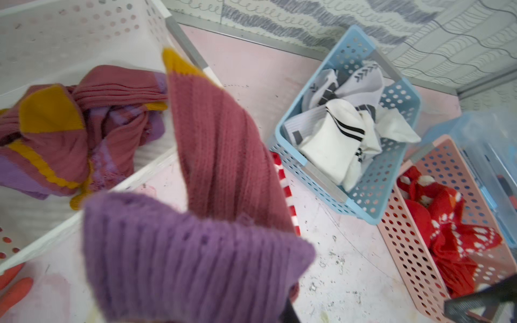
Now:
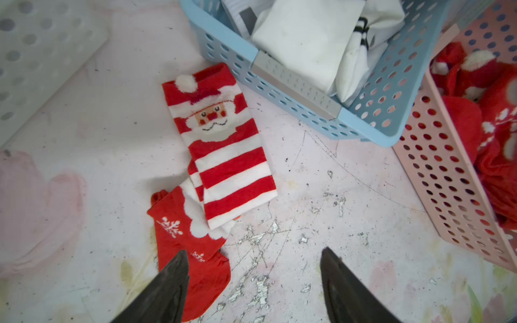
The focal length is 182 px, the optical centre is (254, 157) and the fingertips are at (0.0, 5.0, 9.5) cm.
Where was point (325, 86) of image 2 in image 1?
[337, 181]
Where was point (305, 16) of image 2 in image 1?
[329, 144]
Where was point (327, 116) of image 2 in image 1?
[339, 200]
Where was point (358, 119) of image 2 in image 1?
[355, 204]
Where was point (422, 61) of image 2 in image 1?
[392, 176]
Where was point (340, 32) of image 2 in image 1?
[347, 154]
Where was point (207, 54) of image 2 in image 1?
[270, 148]
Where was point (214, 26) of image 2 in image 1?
[282, 140]
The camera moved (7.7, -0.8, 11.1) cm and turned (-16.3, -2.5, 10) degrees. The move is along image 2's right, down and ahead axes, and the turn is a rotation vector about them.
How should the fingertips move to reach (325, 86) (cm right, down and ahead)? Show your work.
Match in image 1: (337, 181)
Lens distortion: small, but non-square pixels can throw off triangulation
Depth by eye ≈ 17.0 cm
Right of the camera ≈ 6.6 cm
Down from the camera ≈ -6.2 cm
From the fingertips = (right, down, depth) − fingertips = (6.6, -6.2, 17.0) − (0.0, 5.0, 9.5) = (6.6, -11.2, 7.5) cm
Between the fingers? no
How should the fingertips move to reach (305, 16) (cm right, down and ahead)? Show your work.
Match in image 1: (329, 144)
Lens distortion: small, but non-square pixels can throw off triangulation
Depth by eye ≈ 15.5 cm
Right of the camera ≈ 4.4 cm
Down from the camera ≈ -11.3 cm
From the fingertips = (right, down, depth) − fingertips = (4.4, -11.3, 15.5) − (0.0, 5.0, 9.5) = (4.4, -16.3, 6.0) cm
Between the fingers? no
